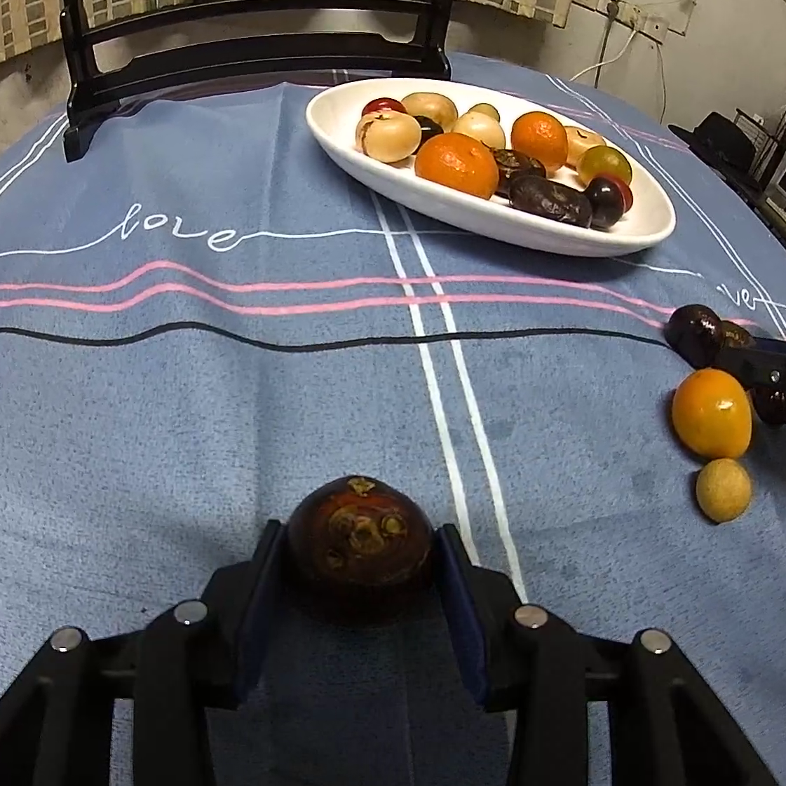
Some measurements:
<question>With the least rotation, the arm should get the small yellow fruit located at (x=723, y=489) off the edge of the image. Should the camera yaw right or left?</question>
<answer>left</answer>
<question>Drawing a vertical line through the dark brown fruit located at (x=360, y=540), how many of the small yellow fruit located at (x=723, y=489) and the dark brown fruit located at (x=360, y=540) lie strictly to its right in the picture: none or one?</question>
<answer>one</answer>
